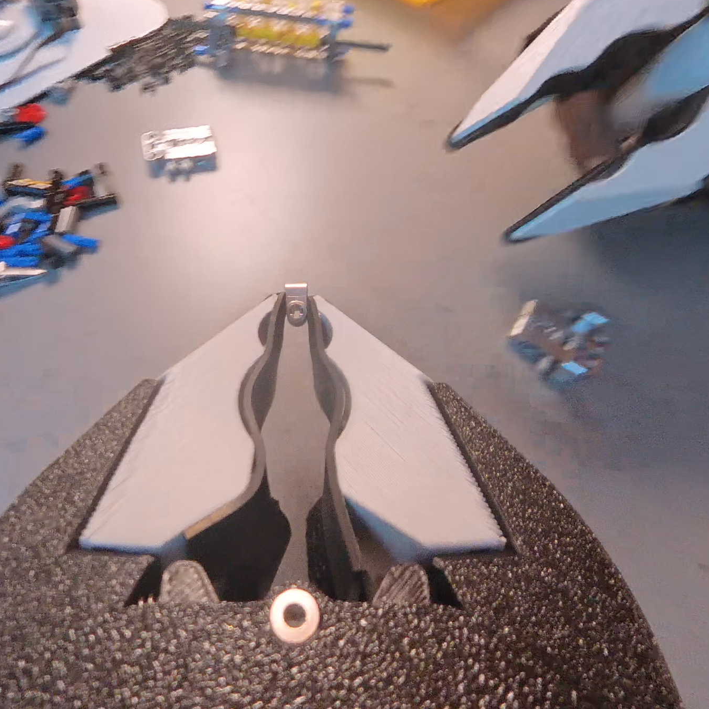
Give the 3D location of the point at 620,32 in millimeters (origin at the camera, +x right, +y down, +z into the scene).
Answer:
(92, -114, 162)

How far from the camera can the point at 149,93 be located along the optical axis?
0.849ft

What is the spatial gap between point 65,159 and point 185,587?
0.263 metres

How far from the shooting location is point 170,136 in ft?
0.767

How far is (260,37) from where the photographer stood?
10.95 inches

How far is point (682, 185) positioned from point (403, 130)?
6.59 inches

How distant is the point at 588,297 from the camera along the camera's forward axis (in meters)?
0.240

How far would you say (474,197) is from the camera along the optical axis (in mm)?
262

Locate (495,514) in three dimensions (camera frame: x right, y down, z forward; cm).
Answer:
(2.2, 2.6, 7.3)

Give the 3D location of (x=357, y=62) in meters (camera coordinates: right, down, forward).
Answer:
(-0.001, -0.215, 0.309)

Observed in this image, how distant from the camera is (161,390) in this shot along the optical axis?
0.088 meters

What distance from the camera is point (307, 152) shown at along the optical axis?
0.257m

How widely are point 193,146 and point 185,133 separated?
0.013 meters

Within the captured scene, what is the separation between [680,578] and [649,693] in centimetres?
16.1

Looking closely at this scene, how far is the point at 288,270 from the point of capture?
215mm

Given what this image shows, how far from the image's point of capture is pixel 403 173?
26.2 cm

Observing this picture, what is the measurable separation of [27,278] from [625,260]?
0.315 meters

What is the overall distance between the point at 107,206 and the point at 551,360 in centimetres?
23.8
